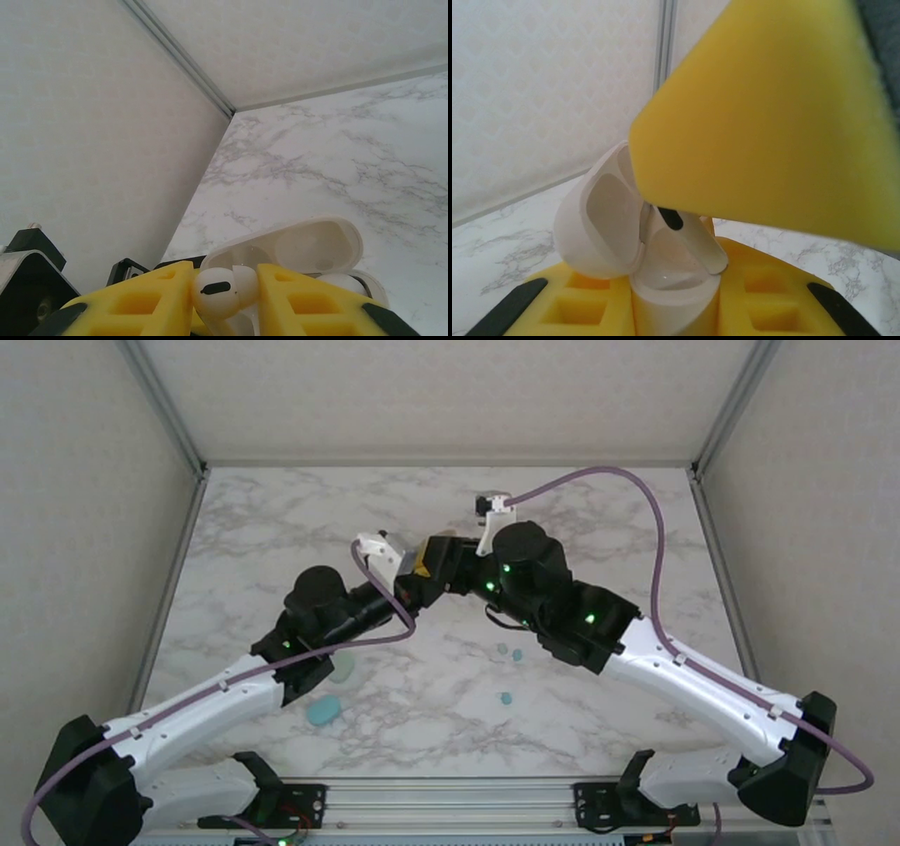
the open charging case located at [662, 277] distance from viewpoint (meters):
0.071
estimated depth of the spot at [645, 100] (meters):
0.824
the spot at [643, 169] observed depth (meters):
0.046
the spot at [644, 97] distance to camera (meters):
0.817
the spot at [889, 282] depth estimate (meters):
0.493
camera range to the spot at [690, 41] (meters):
0.742
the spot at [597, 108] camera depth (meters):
0.689
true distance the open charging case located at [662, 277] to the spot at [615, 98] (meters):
0.704
